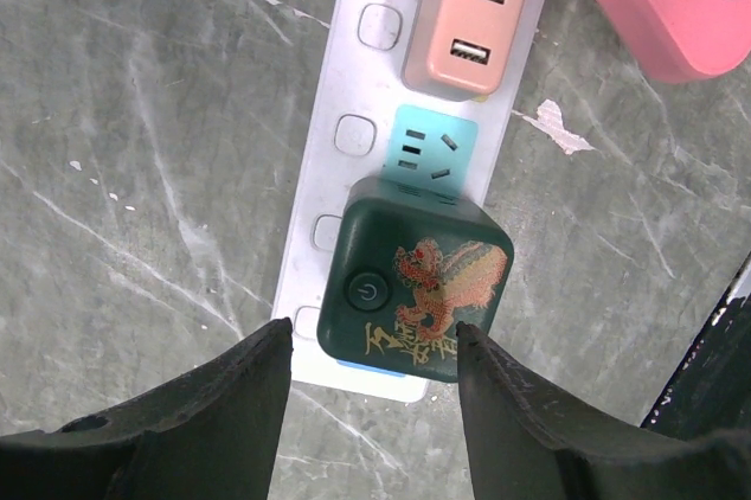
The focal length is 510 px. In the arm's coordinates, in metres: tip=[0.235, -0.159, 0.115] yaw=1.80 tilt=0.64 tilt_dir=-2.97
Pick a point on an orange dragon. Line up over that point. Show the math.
Orange dragon: pixel (453, 280)
Where the gripper would land: (373, 311)
Gap right in the picture ≈ 0.026 m
Gap up in the picture ≈ 0.010 m
Picture right, in the arm's axes = (cos(yaw), sin(yaw)) = (cos(1.80), sin(1.80)) = (-0.227, 0.974)
Picture up, in the arm's axes = (-sin(yaw), cos(yaw)) = (-0.974, -0.227)
Move = gap right × picture right + gap up × picture up = 0.026 × (-0.227, 0.974) + 0.010 × (-0.974, -0.227) = (-0.016, 0.023) m
Target = tip + move = (0.235, -0.159) + (-0.016, 0.023) = (0.219, -0.136) m
Length of the move = √((-0.016)² + 0.023²) = 0.028 m
Lined up before the move (within 0.02 m)? 0.028 ≥ 0.02, so no
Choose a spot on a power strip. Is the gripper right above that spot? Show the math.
Power strip: pixel (400, 134)
Where the gripper would land: (373, 311)
Gap right in the picture ≈ 0.011 m
Gap up in the picture ≈ 0.056 m
Picture right, in the arm's axes = (cos(yaw), sin(yaw)) = (cos(1.80), sin(1.80)) = (-0.227, 0.974)
Picture up, in the arm's axes = (-sin(yaw), cos(yaw)) = (-0.974, -0.227)
Move = gap right × picture right + gap up × picture up = 0.011 × (-0.227, 0.974) + 0.056 × (-0.974, -0.227) = (-0.057, -0.002) m
Target = tip + move = (0.235, -0.159) + (-0.057, -0.002) = (0.178, -0.161) m
Length of the move = √((-0.057)² + (-0.002)²) = 0.057 m
Lined up (within 0.02 m)? 0.057 ≥ 0.02, so no
